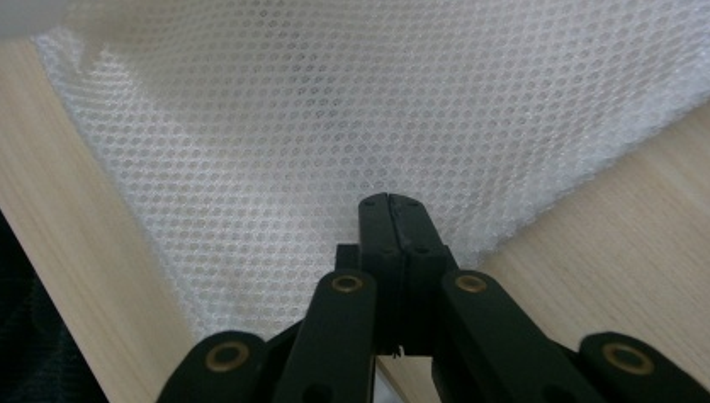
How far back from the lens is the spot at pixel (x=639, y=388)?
48 millimeters

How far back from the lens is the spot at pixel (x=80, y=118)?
141 millimeters

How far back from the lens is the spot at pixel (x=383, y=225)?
85 millimeters

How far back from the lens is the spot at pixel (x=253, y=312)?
100 millimeters

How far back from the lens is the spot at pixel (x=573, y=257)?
110 millimeters

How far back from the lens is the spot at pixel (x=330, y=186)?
109 millimeters

